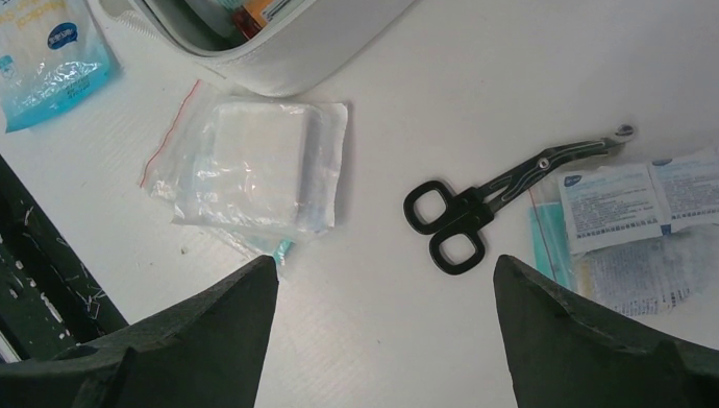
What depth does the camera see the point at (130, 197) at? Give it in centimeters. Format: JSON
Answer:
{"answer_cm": 33.9}
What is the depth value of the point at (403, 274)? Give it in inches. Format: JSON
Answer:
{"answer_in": 11.5}
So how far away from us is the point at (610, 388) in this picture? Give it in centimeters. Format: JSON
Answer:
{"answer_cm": 7.0}
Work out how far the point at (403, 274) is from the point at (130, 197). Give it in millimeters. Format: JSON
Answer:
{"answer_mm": 208}
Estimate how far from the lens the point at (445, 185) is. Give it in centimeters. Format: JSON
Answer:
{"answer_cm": 28.8}
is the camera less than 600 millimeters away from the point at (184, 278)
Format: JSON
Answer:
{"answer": true}
